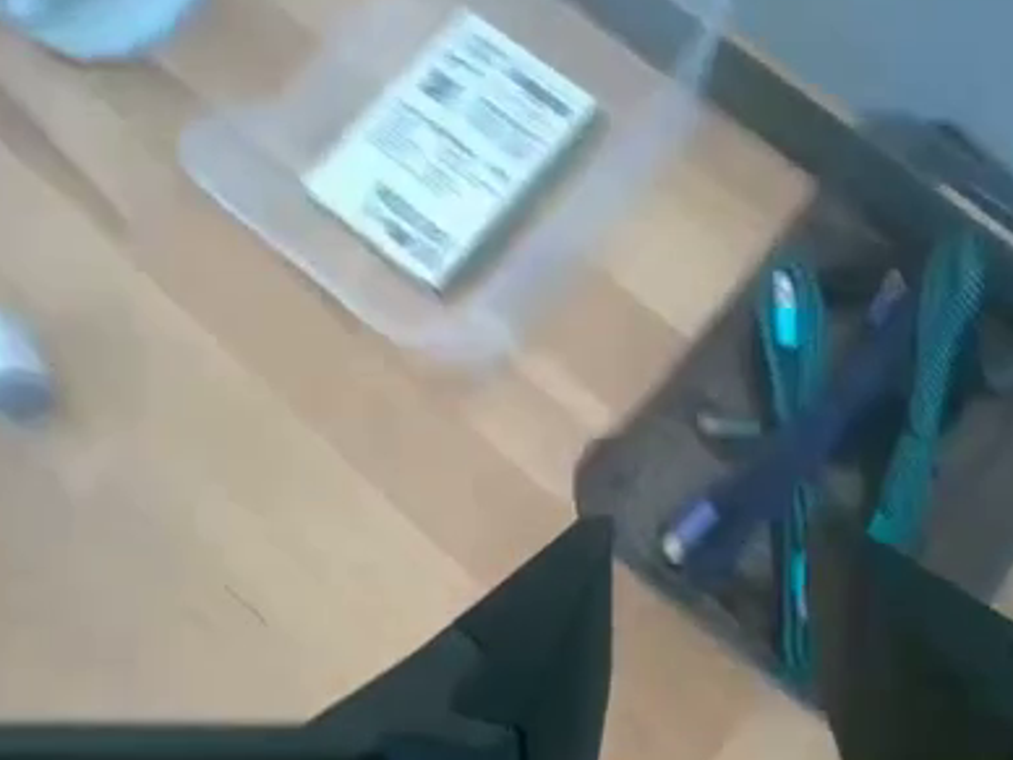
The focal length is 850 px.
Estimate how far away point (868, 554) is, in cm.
9.2
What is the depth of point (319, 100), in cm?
41.0
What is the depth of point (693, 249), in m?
0.39
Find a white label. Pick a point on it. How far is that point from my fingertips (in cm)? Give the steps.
Where the fingertips would meet: at (715, 574), depth ~ 10.9 cm
White label: at (434, 165), depth ~ 37.9 cm
Forward = object depth - fingertip depth = 37.9 - 10.9 = 27.0 cm
Right of the fingertips ~ -9.9 cm
Down from the fingertips ~ -13.7 cm
Straight-line distance = sqrt(forward**2 + right**2 + down**2) = sqrt(27.0**2 + (-9.9)**2 + (-13.7)**2) = 31.9 cm
